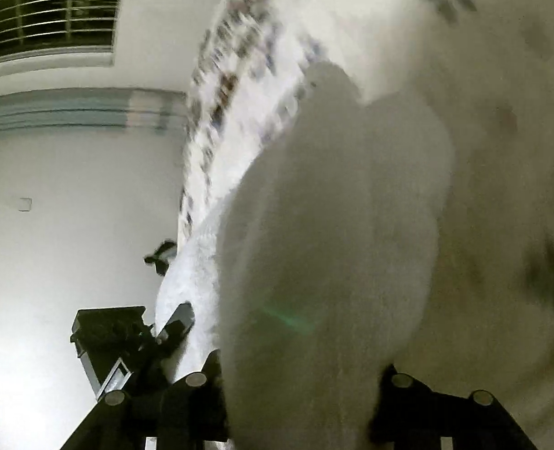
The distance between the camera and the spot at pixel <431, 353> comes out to 10.1cm.
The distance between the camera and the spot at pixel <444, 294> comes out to 9.9cm.
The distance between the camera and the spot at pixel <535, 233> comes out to 6.5cm.
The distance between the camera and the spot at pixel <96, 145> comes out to 167.3cm.
